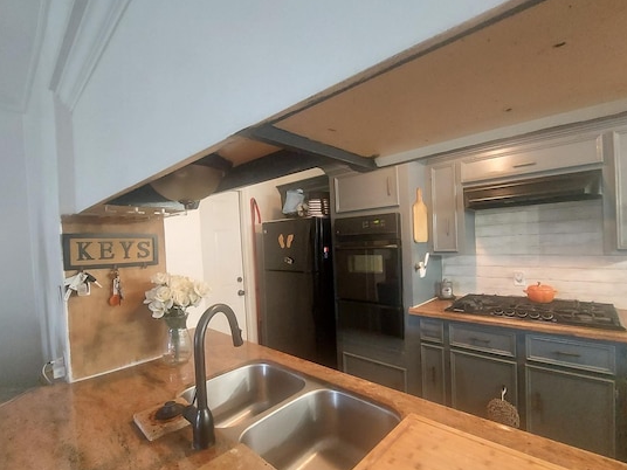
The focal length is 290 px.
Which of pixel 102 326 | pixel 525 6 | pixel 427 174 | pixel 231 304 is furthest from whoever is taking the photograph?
pixel 231 304

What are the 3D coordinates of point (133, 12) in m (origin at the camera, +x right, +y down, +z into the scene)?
(-0.45, -0.55, 0.75)

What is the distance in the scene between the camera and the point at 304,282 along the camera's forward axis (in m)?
2.54

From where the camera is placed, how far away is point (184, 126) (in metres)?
0.60

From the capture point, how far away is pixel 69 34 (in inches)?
40.0

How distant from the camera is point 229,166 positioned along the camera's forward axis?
1.00 m

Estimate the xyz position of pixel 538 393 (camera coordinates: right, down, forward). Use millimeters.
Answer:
(1230, 868, 1499)

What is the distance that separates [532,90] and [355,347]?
214 centimetres

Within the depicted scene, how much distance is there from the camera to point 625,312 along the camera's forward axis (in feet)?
5.41

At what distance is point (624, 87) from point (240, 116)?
1.90ft

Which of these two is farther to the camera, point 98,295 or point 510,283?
point 510,283

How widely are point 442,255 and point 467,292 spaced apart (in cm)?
35

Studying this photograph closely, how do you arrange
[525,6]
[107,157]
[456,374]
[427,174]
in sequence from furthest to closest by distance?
1. [427,174]
2. [456,374]
3. [107,157]
4. [525,6]

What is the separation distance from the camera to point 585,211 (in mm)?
1791

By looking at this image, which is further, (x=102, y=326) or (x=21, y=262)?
(x=21, y=262)

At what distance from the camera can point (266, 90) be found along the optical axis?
0.44 m

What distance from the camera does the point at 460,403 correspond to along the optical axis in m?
1.75

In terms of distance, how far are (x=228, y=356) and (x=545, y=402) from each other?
1711 mm

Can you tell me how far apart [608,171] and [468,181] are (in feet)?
2.21

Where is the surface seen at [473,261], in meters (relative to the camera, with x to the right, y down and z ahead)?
(1.25, 0.21, 2.22)

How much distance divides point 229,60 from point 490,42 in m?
0.38

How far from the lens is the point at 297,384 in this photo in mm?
1161
